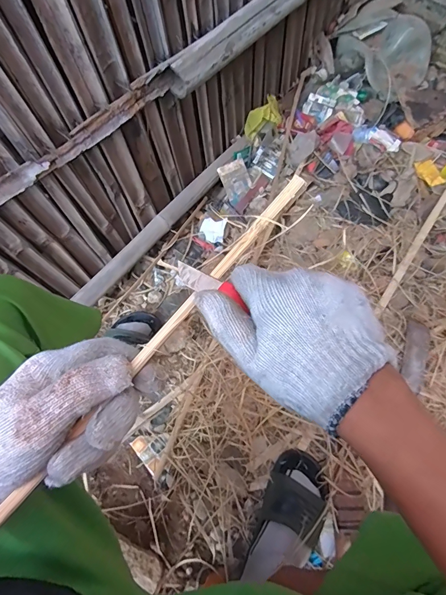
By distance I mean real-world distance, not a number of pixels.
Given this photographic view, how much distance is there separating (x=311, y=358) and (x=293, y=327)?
0.075 ft

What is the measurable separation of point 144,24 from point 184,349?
610 mm

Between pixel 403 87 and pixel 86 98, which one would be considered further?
pixel 403 87

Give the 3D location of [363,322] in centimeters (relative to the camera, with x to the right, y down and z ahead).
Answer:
(9.9, 1.8, 25.3)

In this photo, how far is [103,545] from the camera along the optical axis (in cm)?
40.8

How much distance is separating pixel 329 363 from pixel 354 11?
1174 mm

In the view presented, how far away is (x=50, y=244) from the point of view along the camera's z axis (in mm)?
693

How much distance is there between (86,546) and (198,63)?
2.418ft

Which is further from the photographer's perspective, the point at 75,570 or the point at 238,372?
the point at 238,372

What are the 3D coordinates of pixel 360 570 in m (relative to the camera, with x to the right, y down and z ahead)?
(0.163, 0.325, 0.427)

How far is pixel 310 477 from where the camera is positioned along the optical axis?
66.4cm

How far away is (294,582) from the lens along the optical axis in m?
0.514

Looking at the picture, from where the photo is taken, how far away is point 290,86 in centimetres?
102.5

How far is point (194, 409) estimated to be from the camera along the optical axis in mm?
759

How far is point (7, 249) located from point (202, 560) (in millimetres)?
669

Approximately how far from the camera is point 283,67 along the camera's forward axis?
95.4cm

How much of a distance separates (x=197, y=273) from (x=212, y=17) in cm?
63.0

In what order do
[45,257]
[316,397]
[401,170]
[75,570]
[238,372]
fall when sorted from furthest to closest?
[401,170], [238,372], [45,257], [75,570], [316,397]

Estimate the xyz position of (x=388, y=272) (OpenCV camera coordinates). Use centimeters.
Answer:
(38.6, -5.9, 83.6)

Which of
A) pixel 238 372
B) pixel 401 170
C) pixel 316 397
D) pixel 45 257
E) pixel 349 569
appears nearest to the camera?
pixel 316 397

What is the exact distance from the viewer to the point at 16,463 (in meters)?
0.228

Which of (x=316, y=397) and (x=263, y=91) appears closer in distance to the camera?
(x=316, y=397)

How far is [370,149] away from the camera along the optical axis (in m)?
0.971
